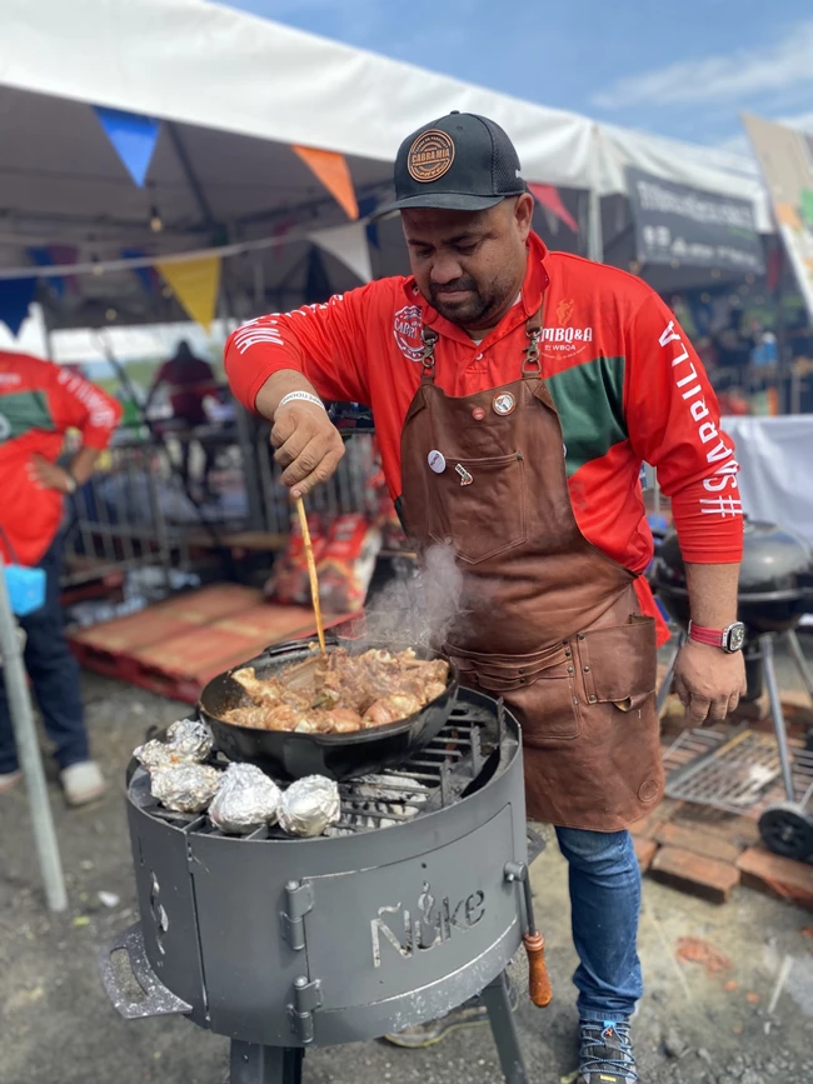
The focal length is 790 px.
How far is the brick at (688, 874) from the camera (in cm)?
305.5
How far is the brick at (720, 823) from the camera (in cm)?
338.9
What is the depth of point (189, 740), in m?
1.926
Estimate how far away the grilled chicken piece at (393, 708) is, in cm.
181.5
